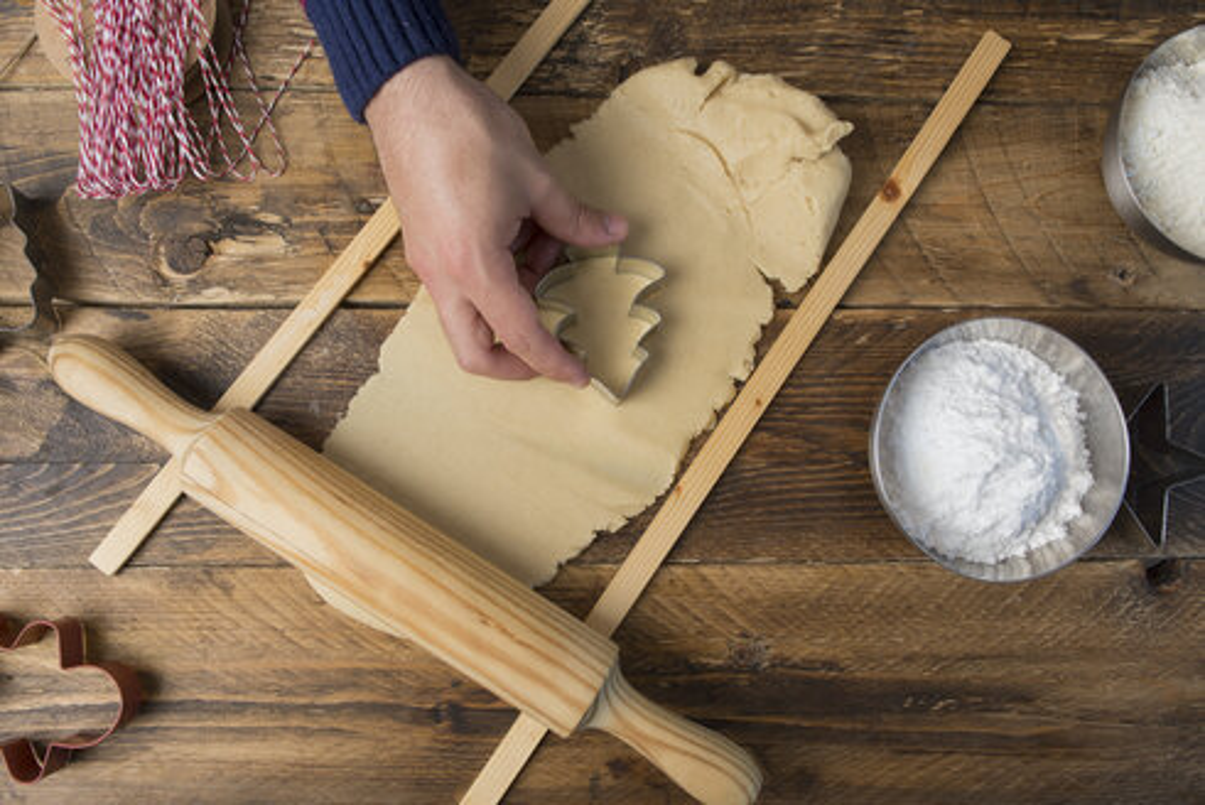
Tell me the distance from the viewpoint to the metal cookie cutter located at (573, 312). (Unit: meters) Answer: I'd say 0.458 meters.
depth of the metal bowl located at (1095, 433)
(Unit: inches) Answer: 18.4 inches.
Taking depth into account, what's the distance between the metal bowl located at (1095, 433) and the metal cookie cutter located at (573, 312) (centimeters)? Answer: It comes to 25.6 centimeters.
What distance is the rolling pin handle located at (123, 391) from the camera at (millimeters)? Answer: 449 millimeters, roughly.
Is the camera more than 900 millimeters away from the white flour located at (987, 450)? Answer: nope
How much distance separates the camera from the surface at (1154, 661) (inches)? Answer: Looks like 19.4 inches.
